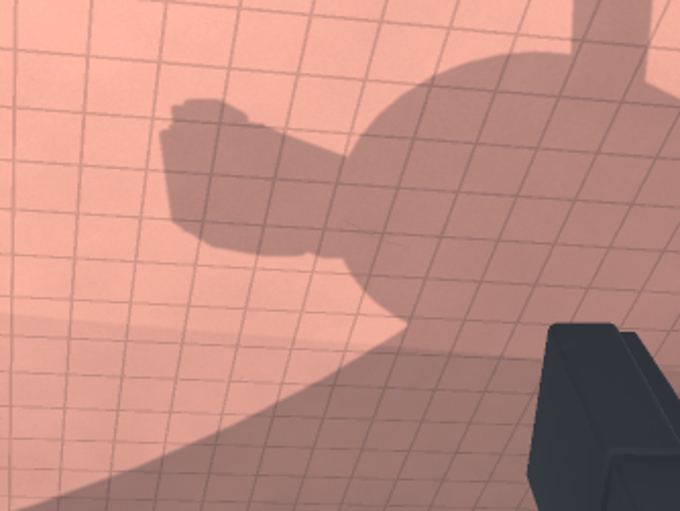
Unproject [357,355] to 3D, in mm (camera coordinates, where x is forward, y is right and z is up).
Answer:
(318, 5, -29)

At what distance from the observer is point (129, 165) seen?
256 mm

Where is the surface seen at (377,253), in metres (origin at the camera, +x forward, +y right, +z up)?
(0.289, 0.010, 0.001)

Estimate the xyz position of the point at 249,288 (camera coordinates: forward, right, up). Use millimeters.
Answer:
(292, -25, -9)

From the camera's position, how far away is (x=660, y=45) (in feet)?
0.83

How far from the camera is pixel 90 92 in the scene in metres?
0.24

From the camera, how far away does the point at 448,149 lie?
266 mm

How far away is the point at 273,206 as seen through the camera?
272 millimetres

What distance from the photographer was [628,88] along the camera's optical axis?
260mm

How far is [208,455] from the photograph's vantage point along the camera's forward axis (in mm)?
344

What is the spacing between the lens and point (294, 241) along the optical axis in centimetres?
28.1

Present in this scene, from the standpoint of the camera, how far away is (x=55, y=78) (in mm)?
235
